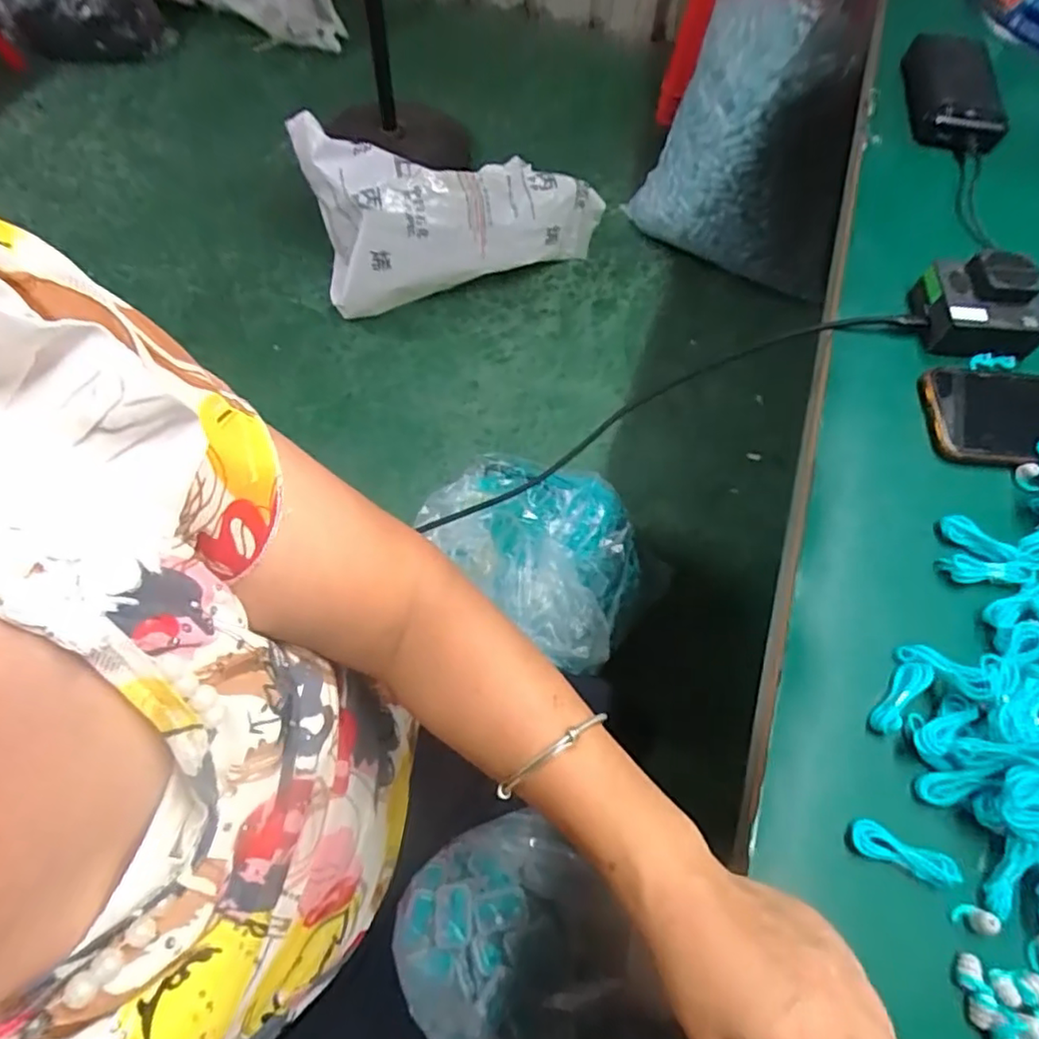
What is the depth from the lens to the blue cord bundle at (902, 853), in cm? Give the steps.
Edge pixels: (847, 828), (962, 883)
Real size across the view ≈ 6.7 cm
Size in pixels = sqrt((962 - 847)^2 + (883 - 828)^2) = 127 px
Focal length ≈ 620 px
Depth = focal length * real size / size in pixels = 620 * 6.7 / 127 = 32.7 cm
